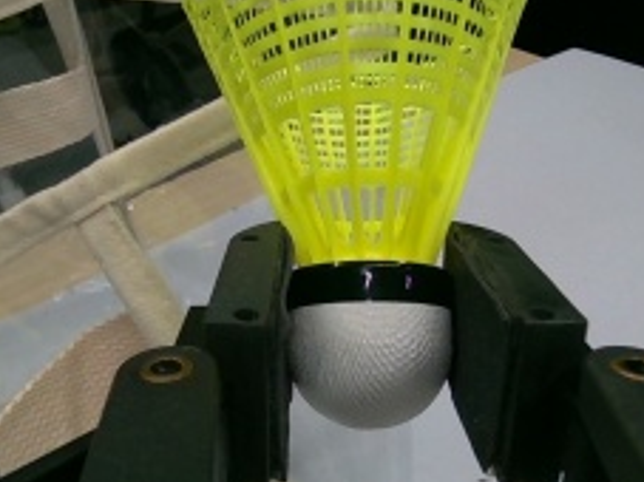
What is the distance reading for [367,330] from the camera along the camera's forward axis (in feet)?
0.294

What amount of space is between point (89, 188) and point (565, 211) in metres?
0.352

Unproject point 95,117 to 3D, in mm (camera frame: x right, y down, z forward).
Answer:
(-87, -47, 238)

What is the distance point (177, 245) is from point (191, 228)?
0.72 inches

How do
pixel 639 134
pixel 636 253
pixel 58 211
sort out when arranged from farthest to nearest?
pixel 639 134 > pixel 636 253 > pixel 58 211

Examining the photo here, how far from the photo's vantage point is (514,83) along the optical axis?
0.568 meters

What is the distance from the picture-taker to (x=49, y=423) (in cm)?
14.3

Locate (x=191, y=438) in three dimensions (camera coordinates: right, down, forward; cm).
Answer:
(-1.3, 2.0, 6.1)

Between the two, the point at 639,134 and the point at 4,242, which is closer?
the point at 4,242

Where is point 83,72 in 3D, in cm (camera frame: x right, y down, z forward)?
(-8.6, -6.1, 22.7)

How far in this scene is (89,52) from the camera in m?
0.228

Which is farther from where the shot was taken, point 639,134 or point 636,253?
point 639,134

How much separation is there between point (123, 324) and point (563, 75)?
1.740ft

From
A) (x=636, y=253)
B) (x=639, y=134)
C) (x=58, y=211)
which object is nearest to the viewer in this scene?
(x=58, y=211)

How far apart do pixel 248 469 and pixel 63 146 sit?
18.9cm

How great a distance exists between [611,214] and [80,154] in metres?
0.332

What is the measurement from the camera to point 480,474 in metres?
0.272

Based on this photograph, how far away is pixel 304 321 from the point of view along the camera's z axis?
3.70 inches

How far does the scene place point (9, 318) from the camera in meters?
0.367

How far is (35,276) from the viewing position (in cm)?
39.6

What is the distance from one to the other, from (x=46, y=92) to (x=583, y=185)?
0.357m

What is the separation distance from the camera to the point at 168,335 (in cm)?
14.3
